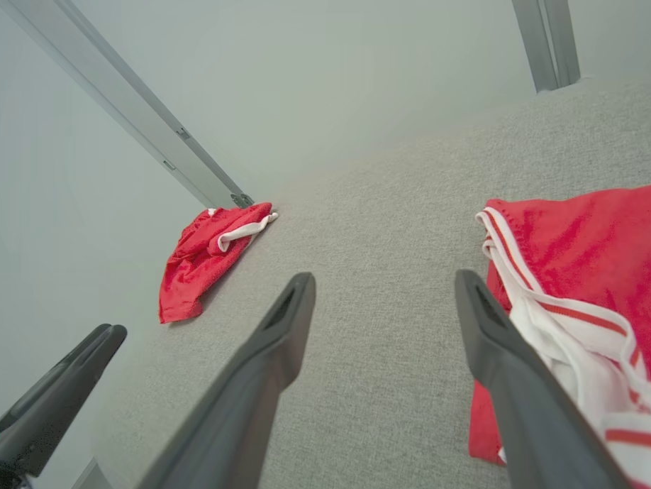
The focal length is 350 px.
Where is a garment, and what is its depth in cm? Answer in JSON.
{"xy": [215, 240], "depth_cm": 49.3}
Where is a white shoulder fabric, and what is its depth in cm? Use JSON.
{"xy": [249, 229], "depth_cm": 48.4}
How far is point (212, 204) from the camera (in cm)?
119.4
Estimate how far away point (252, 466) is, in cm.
6.5
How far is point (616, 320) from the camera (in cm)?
14.0
